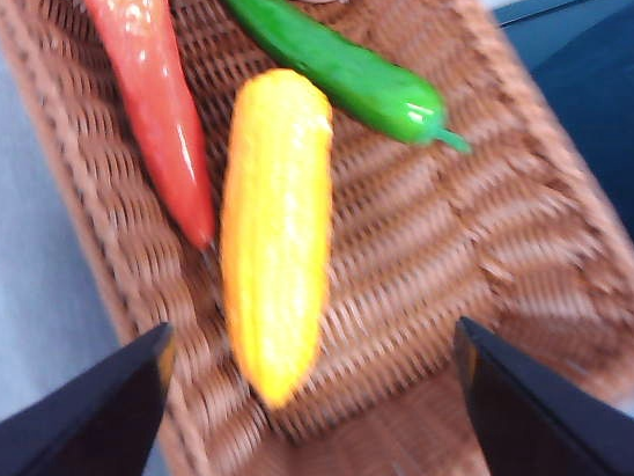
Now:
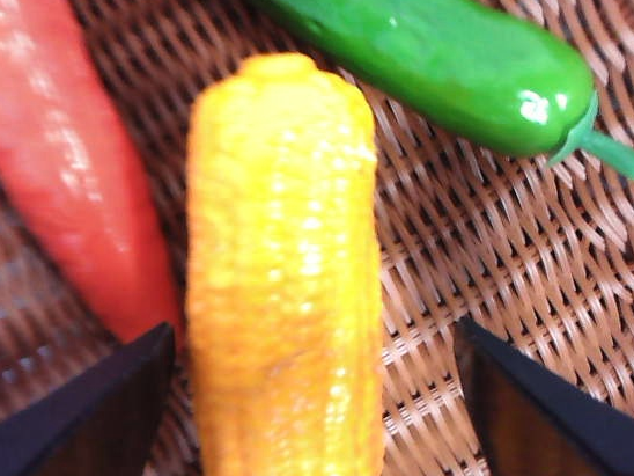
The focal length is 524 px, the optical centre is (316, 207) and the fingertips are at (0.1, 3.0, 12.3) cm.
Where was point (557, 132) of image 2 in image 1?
[426, 128]
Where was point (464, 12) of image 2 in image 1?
[378, 64]
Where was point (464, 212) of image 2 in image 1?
[382, 183]
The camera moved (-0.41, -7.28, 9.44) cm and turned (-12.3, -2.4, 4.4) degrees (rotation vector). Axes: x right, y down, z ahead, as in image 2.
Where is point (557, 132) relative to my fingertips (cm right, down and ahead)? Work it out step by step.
Same point in image 1: (426, 128)
Lens distortion: small
Without the rotation = (426, 128) rotated by (12.3, 2.4, -4.4) degrees = (445, -4)
Disparity in y = -4 - 132 = -136 px
Pixels from centre = -4 - 207 = -211 px
Depth = (focal length · move down - pixels from centre · move ahead) / disparity = (524 · (-7.28) - (-211) · 9.44) / (-136) = (-3814.72 - (-1991.84)) / (-136) = -1822.88 / (-136) = 13.4 cm
Right of the camera = (x - centre x) · depth / focal length = (557 - 316) · 13.4 / 524 = 6.2 cm
Down from the camera = (y - centre y) · depth / focal length = (132 - 207) · 13.4 / 524 = -1.9 cm
From the fingertips = (right, down, depth) - fingertips = (6.2, -1.9, 13.4) - (0.1, 3.0, 12.3) = (6.1, -4.9, 1.1) cm
Between the fingers? no
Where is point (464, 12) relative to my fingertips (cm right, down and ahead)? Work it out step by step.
Same point in image 1: (378, 64)
Lens distortion: small
Without the rotation = (378, 64) rotated by (12.3, 2.4, -4.4) degrees = (390, -74)
Disparity in y = -74 - 12 = -86 px
Pixels from centre = -74 - 207 = -281 px
Depth = (focal length · move down - pixels from centre · move ahead) / disparity = (524 · (-7.28) - (-281) · 9.44) / (-86) = (-3814.72 - (-2652.64)) / (-86) = -1162.08 / (-86) = 13.5 cm
Right of the camera = (x - centre x) · depth / focal length = (464 - 316) · 13.5 / 524 = 3.8 cm
Down from the camera = (y - centre y) · depth / focal length = (12 - 207) · 13.5 / 524 = -5.0 cm
From the fingertips = (right, down, depth) - fingertips = (3.8, -5.0, 13.5) - (0.1, 3.0, 12.3) = (3.7, -8.0, 1.2) cm
Between the fingers? no
